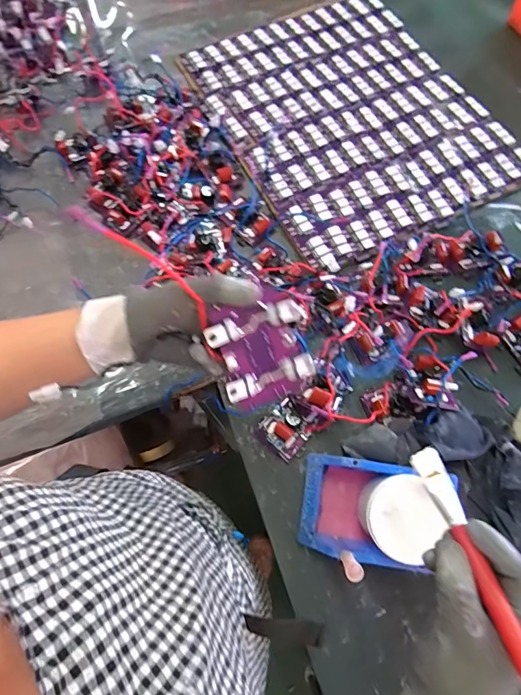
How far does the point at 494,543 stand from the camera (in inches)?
12.15

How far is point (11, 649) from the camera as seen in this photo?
186mm

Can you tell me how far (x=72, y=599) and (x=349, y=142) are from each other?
2.791 ft

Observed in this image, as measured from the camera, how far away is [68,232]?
31.17 inches

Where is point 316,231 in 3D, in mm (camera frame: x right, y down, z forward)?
(99, -206, 749)

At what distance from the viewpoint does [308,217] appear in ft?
2.497

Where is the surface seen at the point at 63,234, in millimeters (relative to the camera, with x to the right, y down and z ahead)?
(-369, -212, 792)

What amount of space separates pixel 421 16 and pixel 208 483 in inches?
48.86

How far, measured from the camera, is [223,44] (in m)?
0.946

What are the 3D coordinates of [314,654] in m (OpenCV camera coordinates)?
(0.068, 0.386, 0.532)

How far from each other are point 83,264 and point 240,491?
2.241 ft

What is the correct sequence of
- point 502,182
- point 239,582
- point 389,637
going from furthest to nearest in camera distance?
point 502,182 → point 389,637 → point 239,582

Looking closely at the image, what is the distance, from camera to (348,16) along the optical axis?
96.8 centimetres

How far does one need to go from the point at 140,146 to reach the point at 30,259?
0.974 feet

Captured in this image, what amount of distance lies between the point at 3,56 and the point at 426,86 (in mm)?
920

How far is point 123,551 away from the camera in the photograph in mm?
282

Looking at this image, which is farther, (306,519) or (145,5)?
(145,5)

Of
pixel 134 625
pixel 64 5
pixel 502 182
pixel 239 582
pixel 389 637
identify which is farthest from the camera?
pixel 64 5

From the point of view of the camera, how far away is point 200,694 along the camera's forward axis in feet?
0.712

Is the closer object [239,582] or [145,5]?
[239,582]

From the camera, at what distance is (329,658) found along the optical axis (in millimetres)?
524

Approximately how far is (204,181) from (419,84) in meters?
0.502
